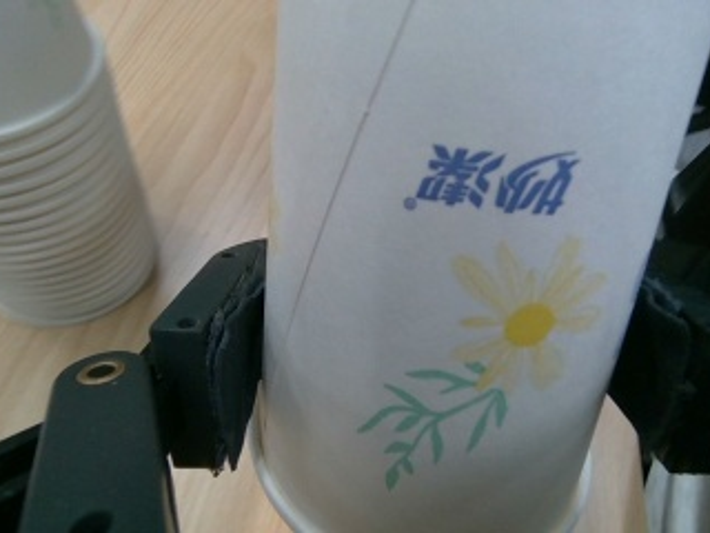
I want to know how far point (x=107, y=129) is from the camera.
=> 6.0 in
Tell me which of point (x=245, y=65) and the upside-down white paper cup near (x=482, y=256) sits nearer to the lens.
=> the upside-down white paper cup near (x=482, y=256)
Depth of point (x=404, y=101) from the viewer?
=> 2.1 in
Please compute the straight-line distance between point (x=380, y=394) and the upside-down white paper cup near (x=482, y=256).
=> 0.9 in
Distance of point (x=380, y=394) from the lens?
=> 2.6 in
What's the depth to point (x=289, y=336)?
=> 2.8 in
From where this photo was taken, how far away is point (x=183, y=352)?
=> 2.6 in
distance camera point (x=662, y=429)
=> 2.7 in
